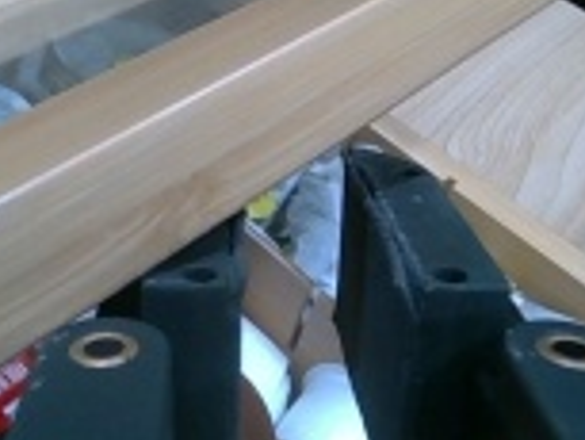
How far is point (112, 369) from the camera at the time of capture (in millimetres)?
67

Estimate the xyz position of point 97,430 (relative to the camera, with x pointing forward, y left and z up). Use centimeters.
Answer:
(6.0, 1.4, -1.5)

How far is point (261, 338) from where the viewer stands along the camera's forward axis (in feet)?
0.85

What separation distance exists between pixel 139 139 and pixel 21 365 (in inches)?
5.23

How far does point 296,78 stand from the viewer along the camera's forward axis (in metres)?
0.09

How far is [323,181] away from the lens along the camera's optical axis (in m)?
0.28

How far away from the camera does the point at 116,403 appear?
0.06 metres

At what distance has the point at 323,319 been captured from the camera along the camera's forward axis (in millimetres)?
245

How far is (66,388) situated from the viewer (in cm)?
6.5

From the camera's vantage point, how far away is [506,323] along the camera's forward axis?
0.08 m

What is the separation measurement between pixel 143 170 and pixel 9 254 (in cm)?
1.5

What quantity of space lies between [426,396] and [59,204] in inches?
1.50

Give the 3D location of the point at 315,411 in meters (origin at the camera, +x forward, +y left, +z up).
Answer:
(0.240, -0.006, -0.054)

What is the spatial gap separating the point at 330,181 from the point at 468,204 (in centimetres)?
4.5

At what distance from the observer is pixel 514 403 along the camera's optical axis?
7.1 cm

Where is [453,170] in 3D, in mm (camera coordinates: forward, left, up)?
(284, -53, 17)
